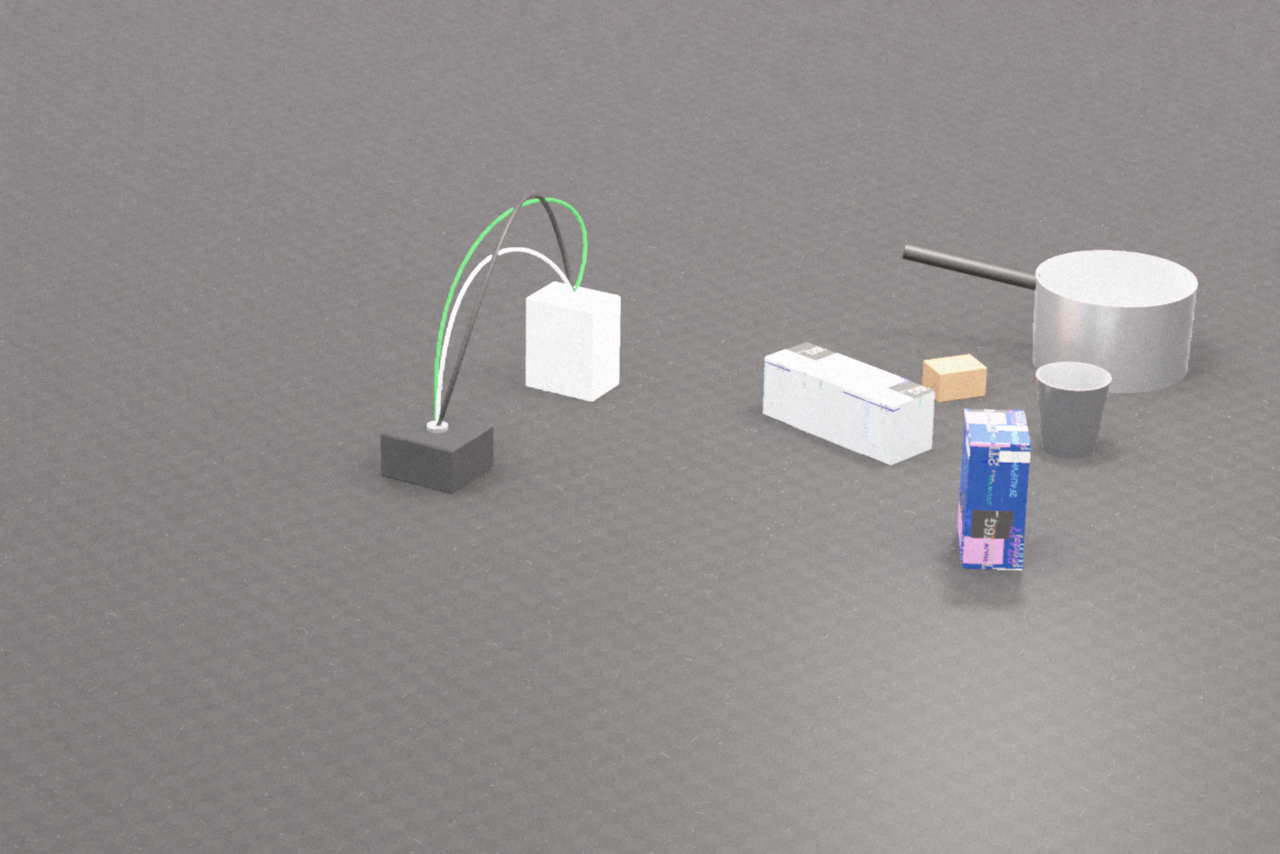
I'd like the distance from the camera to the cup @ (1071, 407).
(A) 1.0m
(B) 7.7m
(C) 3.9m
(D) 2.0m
(C)
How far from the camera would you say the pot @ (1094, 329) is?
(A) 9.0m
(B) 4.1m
(B)
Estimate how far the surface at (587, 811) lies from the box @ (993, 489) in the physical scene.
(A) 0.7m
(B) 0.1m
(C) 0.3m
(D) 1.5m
(A)
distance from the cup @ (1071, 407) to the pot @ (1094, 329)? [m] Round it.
0.2m
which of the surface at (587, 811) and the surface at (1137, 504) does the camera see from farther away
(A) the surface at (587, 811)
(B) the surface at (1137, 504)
(B)
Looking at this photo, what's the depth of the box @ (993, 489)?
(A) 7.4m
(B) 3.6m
(B)
